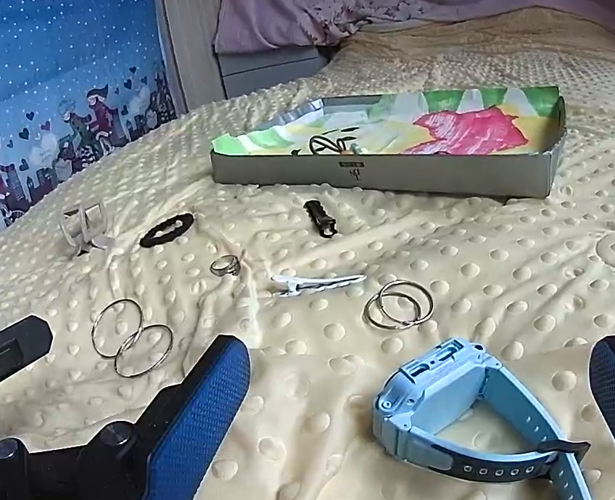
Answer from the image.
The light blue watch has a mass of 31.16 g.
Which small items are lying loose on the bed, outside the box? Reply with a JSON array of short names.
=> ["silver claw clip", "black hair tie", "black clip", "ring", "white hair clip", "silver hoops", "light blue watch"]
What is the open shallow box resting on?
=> The box is resting on a pale yellow blanket on the bed.
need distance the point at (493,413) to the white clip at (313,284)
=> 0.14 metres
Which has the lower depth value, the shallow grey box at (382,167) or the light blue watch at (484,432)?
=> The light blue watch
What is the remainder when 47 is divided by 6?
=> 5
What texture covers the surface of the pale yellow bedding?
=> raised round dots
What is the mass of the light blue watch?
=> 31.16 g
